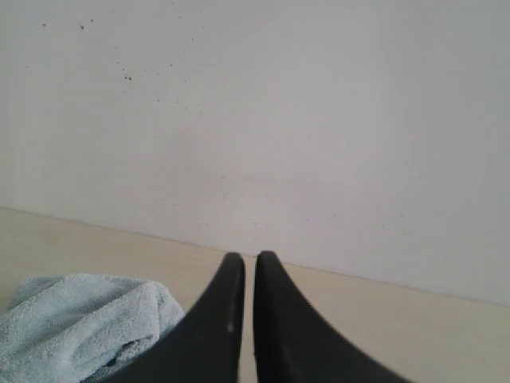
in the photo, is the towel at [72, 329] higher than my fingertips no
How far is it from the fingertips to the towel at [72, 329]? 12.2 in
